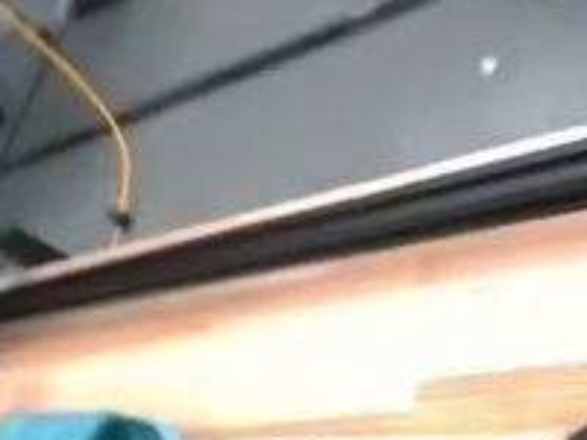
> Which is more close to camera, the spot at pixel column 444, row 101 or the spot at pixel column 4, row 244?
the spot at pixel column 4, row 244
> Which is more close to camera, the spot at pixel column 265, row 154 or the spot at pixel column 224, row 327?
the spot at pixel column 224, row 327
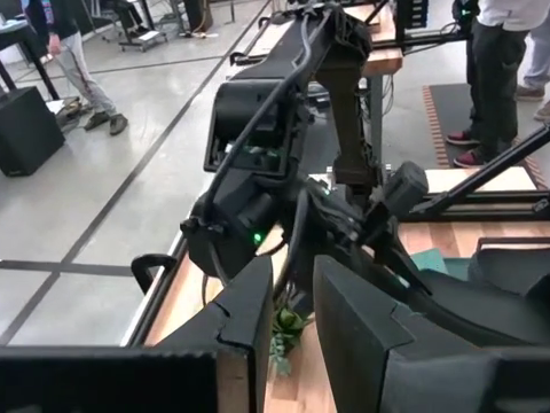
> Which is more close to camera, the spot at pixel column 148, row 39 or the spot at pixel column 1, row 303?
the spot at pixel column 1, row 303
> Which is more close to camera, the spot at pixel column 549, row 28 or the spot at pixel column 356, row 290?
the spot at pixel column 356, row 290
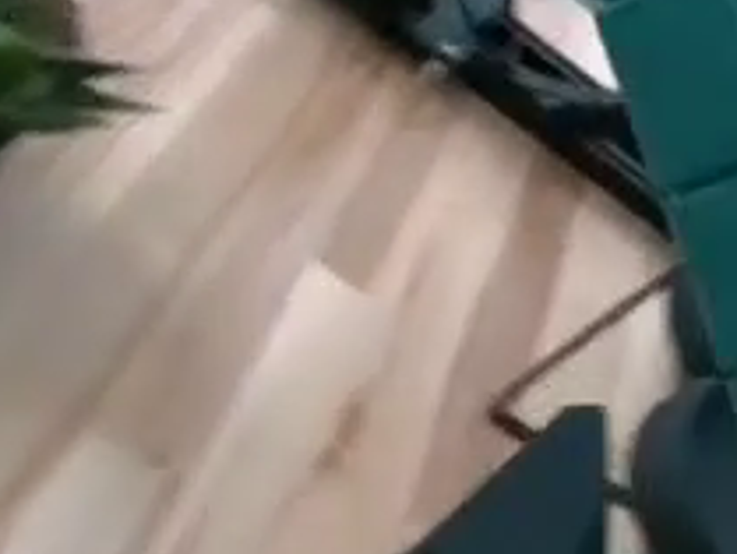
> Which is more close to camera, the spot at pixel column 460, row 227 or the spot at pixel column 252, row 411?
the spot at pixel column 252, row 411
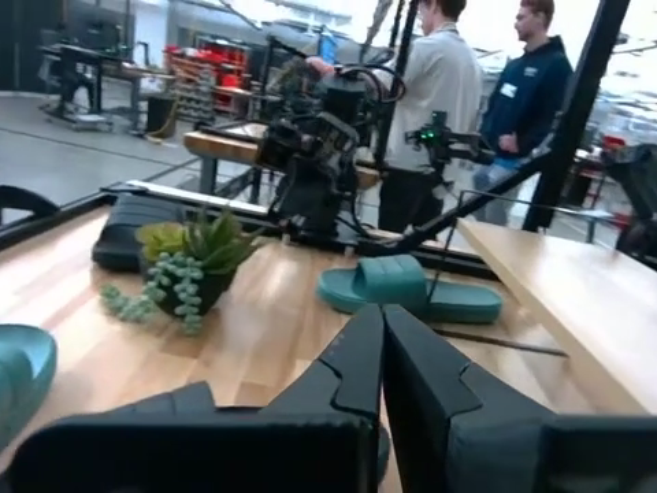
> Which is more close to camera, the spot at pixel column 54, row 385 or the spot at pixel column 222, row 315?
the spot at pixel column 54, row 385
